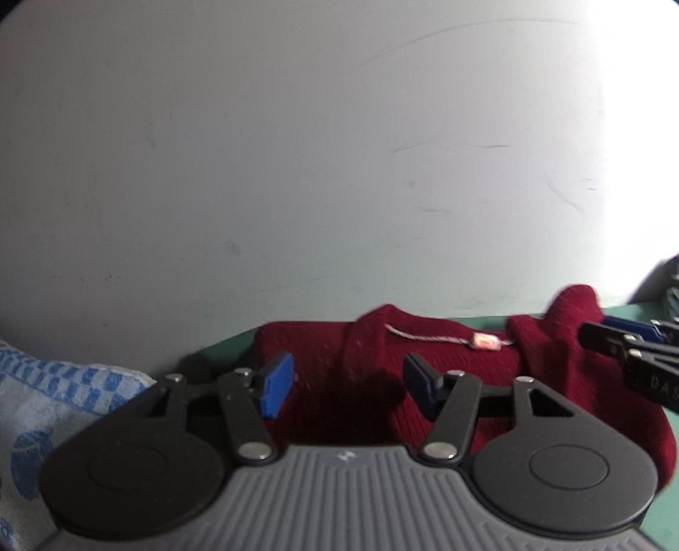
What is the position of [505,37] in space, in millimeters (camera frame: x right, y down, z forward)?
(105, -166, 146)

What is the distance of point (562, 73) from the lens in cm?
15.7

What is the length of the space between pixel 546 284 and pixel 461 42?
0.24 meters

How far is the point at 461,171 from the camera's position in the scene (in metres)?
0.21

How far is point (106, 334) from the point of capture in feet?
0.93

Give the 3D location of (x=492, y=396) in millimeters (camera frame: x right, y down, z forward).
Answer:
(47, 37, 93)

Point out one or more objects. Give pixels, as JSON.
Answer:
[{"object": "string", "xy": [484, 341]}, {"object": "blue-and-white checked towel", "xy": [51, 390]}, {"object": "dark red knitted sweater", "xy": [444, 365]}]

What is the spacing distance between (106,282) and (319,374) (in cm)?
24.1

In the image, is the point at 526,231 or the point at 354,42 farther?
the point at 526,231

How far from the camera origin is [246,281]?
25.8 centimetres

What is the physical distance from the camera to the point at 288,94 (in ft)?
0.56

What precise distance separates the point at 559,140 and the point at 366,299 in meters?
0.21

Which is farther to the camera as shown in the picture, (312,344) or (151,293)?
(151,293)

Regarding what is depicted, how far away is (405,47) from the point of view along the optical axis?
0.16 metres

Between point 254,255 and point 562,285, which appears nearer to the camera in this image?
point 254,255

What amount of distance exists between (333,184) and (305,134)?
0.132 ft

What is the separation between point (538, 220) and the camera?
0.24 metres

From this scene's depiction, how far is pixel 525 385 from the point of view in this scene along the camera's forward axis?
0.09 metres
